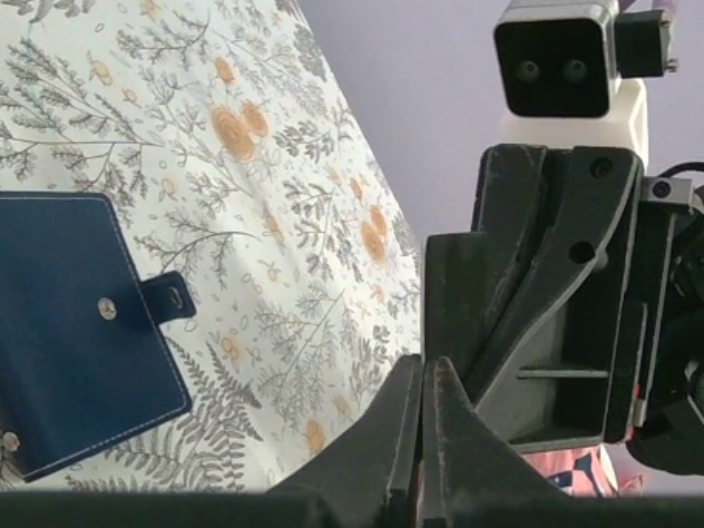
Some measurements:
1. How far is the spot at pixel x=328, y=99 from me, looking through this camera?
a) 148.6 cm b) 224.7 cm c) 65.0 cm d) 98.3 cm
c) 65.0 cm
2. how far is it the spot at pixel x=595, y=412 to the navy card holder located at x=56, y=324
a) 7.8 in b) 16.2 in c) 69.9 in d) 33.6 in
a) 7.8 in
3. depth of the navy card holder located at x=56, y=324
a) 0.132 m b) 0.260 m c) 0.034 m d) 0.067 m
b) 0.260 m
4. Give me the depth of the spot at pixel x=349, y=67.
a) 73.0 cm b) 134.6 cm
a) 73.0 cm
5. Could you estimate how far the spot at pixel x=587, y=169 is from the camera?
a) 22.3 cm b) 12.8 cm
a) 22.3 cm
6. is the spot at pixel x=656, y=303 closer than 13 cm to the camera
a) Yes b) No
b) No
